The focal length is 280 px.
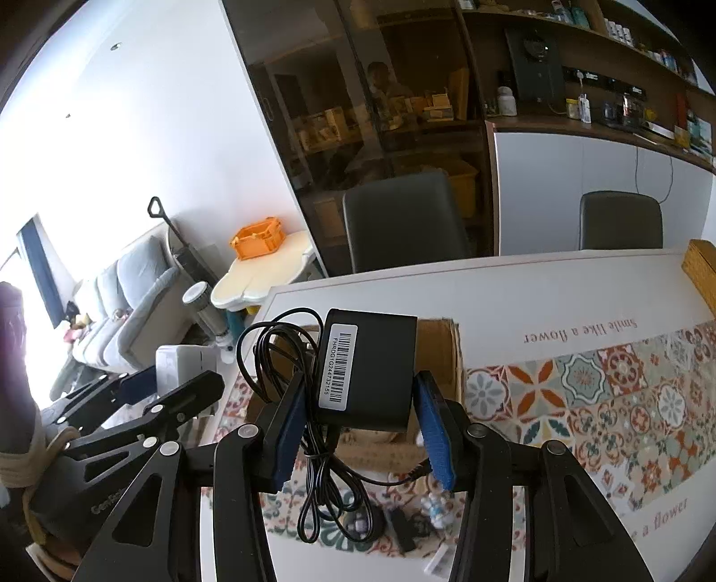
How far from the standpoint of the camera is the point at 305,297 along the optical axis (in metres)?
0.682

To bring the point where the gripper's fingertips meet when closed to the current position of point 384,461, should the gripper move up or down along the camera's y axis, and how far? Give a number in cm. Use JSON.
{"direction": "down", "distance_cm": 12.9}

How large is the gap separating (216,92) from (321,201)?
39.17 inches

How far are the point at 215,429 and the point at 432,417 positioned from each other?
51.8cm

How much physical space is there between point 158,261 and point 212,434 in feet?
6.133

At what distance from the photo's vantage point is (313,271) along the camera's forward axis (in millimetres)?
1422

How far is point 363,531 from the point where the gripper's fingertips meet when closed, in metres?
0.268

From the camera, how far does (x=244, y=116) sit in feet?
3.836

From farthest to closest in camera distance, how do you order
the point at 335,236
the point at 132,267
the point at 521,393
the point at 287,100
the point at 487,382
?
the point at 132,267
the point at 335,236
the point at 287,100
the point at 487,382
the point at 521,393

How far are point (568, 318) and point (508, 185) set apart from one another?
66.7cm

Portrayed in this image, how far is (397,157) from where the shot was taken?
1040mm

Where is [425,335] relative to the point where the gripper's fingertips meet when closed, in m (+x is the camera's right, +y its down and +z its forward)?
(0.075, -0.003, 0.200)

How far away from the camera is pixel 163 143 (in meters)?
1.244

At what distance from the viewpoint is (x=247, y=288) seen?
1.306 metres

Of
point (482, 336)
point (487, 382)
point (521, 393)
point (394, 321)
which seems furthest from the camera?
point (482, 336)

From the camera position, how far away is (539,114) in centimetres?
82.1

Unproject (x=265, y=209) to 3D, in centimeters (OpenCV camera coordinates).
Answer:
(-60.7, -61.8, 156.9)

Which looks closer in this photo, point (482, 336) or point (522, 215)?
point (482, 336)

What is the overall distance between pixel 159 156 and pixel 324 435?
7.078 ft

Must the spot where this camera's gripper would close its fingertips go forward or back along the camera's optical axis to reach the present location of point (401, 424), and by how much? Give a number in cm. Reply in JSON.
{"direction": "back", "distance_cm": 2.5}

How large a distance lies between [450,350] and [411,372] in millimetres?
248

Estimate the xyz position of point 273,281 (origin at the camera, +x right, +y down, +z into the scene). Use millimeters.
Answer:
(-430, -128, 1279)

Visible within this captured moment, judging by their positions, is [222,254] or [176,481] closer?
[176,481]

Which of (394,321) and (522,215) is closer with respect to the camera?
(394,321)

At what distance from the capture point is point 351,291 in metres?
0.650

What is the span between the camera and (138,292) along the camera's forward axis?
5.764ft

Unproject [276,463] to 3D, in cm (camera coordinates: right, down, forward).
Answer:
(-2.5, 4.5, 6.8)
